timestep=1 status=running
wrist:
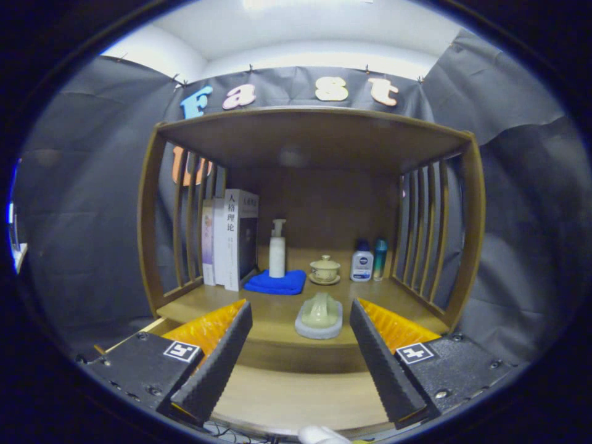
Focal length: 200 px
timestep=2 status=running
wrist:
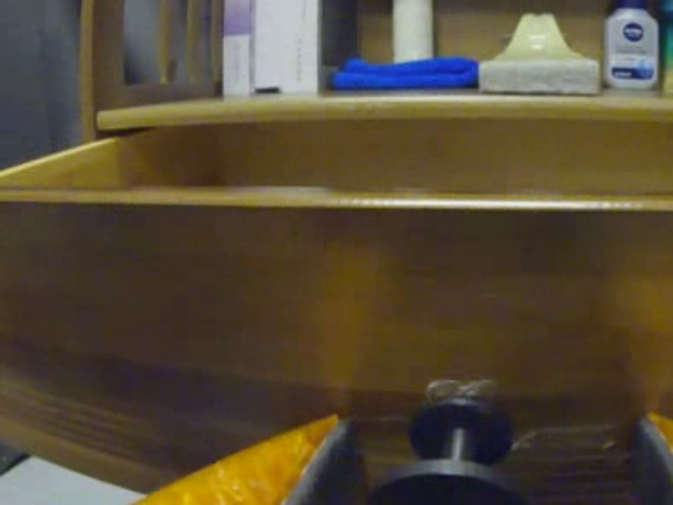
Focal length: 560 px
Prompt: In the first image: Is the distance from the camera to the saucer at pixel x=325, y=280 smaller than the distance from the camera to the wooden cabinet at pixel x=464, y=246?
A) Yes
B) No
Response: B)

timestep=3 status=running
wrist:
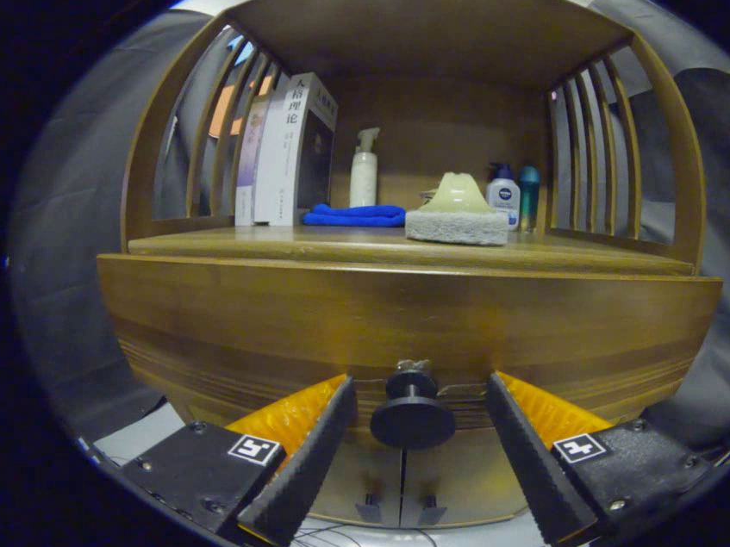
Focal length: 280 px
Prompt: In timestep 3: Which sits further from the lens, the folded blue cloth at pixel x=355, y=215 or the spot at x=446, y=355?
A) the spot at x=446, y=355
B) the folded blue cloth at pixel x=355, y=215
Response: B)

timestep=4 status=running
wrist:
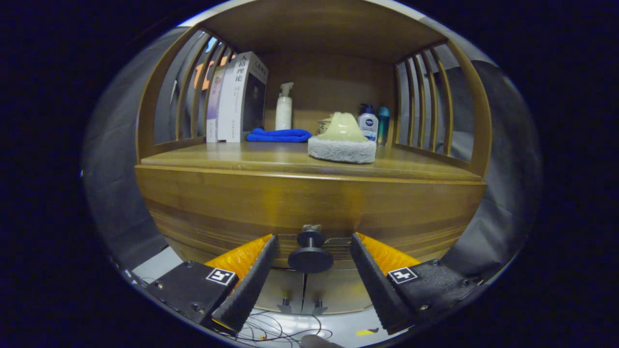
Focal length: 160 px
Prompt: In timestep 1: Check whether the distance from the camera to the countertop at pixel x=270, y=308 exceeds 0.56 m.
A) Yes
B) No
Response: B)

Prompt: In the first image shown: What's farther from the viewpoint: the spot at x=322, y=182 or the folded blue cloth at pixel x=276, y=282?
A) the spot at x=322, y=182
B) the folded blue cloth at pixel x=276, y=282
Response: A)

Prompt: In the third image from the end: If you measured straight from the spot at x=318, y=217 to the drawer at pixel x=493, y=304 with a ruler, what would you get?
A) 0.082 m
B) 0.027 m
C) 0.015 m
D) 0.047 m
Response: D)

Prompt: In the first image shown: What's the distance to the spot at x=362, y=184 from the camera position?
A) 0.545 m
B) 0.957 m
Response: A)

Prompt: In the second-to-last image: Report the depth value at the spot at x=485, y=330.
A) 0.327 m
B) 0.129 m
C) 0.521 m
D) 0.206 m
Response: B)

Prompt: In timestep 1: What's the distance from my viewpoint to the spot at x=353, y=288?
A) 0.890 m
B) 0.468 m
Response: B)

